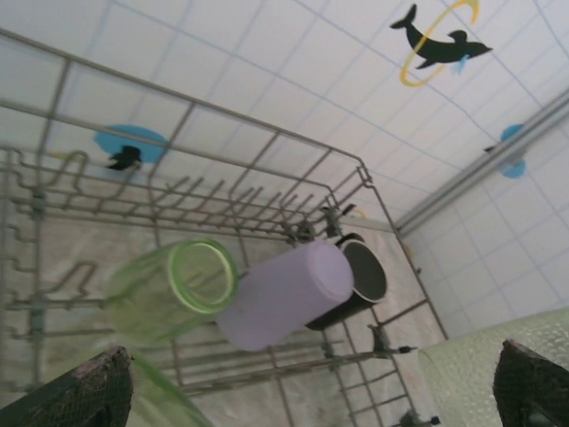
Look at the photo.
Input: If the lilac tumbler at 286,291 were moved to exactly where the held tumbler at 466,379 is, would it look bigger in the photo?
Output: yes
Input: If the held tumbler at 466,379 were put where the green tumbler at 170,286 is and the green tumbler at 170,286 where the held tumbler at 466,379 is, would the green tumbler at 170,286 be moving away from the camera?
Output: no
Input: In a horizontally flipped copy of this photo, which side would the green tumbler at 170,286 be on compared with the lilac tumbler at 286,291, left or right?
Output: right
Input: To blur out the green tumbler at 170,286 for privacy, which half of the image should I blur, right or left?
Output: left
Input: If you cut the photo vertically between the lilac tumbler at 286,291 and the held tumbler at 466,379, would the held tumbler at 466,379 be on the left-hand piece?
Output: no
